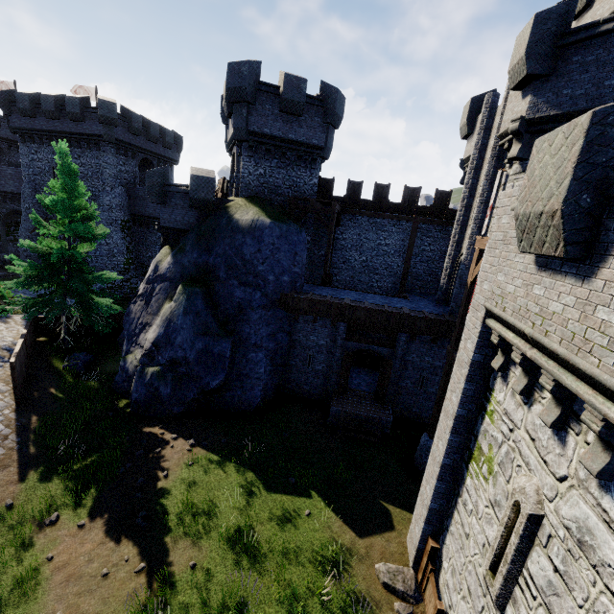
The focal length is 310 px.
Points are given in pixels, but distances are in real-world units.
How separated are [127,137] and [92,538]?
31.9 metres

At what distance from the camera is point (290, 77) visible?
663 inches

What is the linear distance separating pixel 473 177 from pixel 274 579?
19322mm

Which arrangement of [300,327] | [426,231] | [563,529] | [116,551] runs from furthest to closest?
1. [426,231]
2. [300,327]
3. [116,551]
4. [563,529]

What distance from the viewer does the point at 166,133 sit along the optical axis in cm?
3319

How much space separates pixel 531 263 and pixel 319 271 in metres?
17.6

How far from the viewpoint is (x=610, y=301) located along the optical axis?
3646 mm

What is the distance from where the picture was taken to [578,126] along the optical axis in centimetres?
397

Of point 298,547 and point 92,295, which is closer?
point 298,547

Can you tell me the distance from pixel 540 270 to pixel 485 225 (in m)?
10.1

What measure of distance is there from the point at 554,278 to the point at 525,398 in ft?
8.04

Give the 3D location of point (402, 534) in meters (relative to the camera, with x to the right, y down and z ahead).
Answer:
(3.18, 7.58, 10.22)

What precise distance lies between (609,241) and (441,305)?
1502cm

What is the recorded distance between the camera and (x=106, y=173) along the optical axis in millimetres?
28250

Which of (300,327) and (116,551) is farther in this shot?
(300,327)

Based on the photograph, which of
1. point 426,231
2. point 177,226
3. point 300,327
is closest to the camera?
point 300,327

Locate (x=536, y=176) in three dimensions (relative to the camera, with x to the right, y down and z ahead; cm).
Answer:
(357, -203, 477)

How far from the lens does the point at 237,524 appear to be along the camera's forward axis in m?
9.87

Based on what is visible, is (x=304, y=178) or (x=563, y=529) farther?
(x=304, y=178)

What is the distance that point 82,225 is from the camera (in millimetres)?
15688

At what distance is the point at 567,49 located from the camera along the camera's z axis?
410 inches

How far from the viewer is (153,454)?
1238cm

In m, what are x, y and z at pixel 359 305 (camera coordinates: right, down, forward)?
(2.67, -0.07, 15.66)
